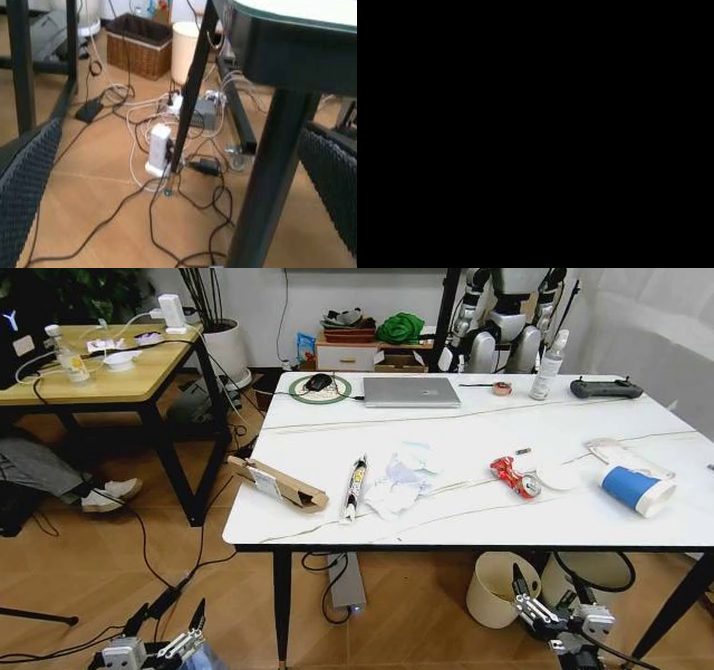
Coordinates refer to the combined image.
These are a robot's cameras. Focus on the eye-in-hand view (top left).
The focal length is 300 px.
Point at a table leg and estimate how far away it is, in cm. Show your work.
Position in the image: (260, 191)
Endpoints: (243, 204), (281, 215)
Size in pixels = sqrt((281 - 243)^2 + (215 - 204)^2) = 40 px
Actual size ≈ 4.6 cm
Depth = focal length * actual size / size in pixels = 300 * 4.6 / 40 = 34.5 cm
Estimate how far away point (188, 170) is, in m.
1.37
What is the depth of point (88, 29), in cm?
227.8
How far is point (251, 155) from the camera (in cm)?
134.5
